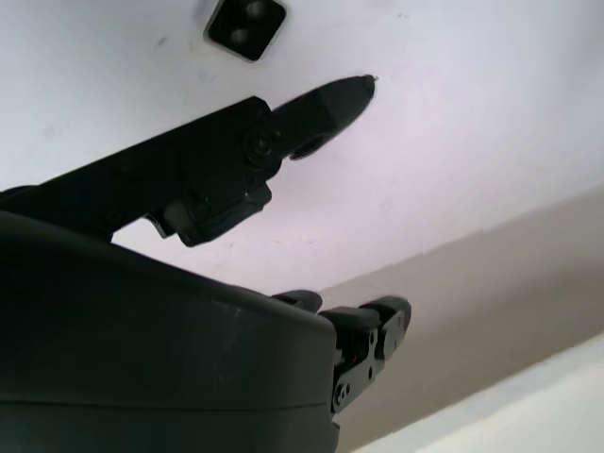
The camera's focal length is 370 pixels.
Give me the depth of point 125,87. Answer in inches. 9.6 inches.
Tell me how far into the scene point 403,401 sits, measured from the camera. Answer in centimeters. 65.3 centimeters.
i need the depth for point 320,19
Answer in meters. 0.252 meters.
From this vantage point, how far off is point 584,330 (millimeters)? 712 millimeters.
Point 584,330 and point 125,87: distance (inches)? 33.7 inches.
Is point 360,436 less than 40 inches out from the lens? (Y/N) Y.
